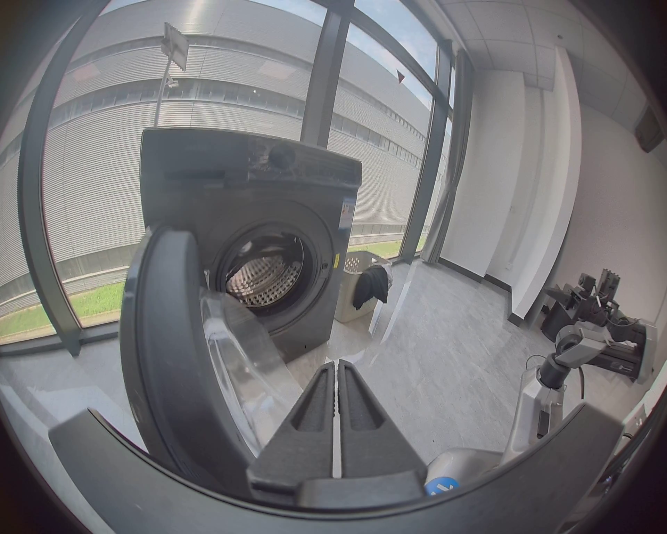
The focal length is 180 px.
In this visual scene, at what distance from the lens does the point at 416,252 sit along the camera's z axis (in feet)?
7.967

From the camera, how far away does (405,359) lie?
85.0 cm

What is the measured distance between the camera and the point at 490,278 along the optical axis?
2.107 m

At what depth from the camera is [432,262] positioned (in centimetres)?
228.6

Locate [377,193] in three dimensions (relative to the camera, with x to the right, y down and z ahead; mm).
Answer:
(378, -622, 1454)

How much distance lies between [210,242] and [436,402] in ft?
3.387

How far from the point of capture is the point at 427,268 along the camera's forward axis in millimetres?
2142

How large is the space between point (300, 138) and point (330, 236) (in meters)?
0.698

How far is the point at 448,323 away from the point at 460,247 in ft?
4.736

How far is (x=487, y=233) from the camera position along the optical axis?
181.6 centimetres

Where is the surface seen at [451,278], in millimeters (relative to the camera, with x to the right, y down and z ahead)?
(1445, 148, 1975)

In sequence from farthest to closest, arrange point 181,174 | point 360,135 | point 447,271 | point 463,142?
point 447,271 > point 463,142 > point 360,135 > point 181,174

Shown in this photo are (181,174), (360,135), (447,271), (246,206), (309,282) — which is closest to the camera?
(181,174)

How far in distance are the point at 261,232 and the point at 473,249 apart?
8.401 feet

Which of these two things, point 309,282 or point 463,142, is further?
point 463,142

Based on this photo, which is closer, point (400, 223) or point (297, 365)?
point (297, 365)

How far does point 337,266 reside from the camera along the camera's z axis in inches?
26.97

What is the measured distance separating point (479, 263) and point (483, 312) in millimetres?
949

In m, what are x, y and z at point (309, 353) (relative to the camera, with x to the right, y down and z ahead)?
(-0.114, 0.419, 0.823)

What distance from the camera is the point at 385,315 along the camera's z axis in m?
1.175

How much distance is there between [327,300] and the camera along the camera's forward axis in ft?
2.395

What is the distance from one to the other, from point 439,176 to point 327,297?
2250 millimetres

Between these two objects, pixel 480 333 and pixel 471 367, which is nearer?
pixel 471 367
